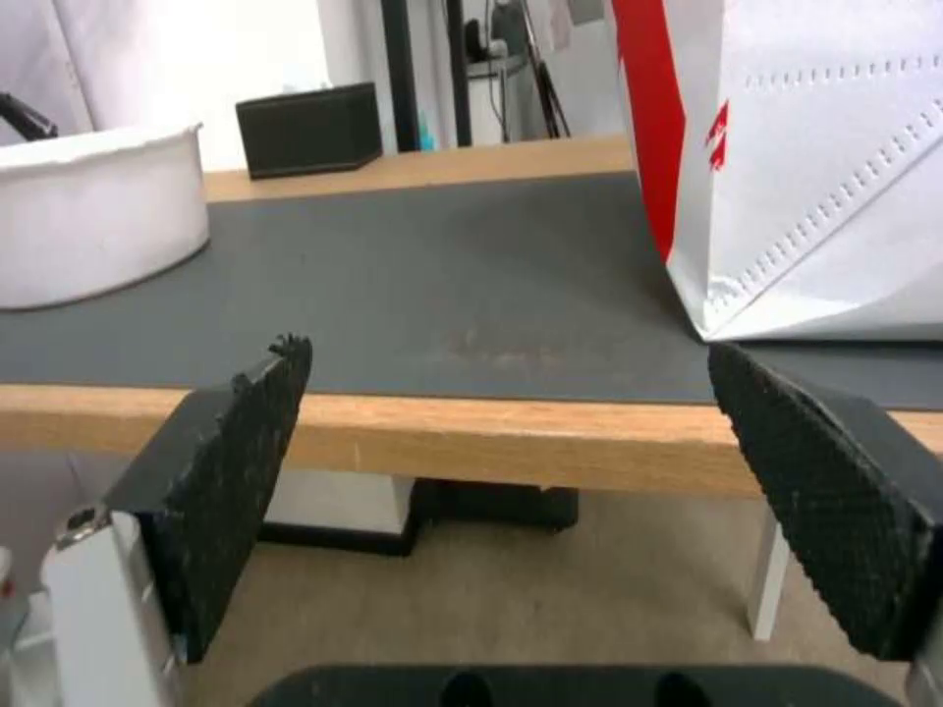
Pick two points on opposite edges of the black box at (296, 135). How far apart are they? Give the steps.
Physical span ≈ 22.7 cm
Opposite edges: (243, 143), (379, 123)
Span in pixels = sqrt((379 - 243)^2 + (143 - 123)^2) = 137 px
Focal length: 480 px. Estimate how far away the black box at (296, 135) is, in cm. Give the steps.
Depth = focal length * physical span / span in pixels = 480 * 22.7 / 137 = 79.5 cm
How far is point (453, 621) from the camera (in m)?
1.086
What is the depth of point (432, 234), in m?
0.467
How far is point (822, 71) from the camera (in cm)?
21.1
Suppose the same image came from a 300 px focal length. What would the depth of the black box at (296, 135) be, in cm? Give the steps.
Depth = focal length * physical span / span in pixels = 300 * 22.7 / 137 = 49.7 cm
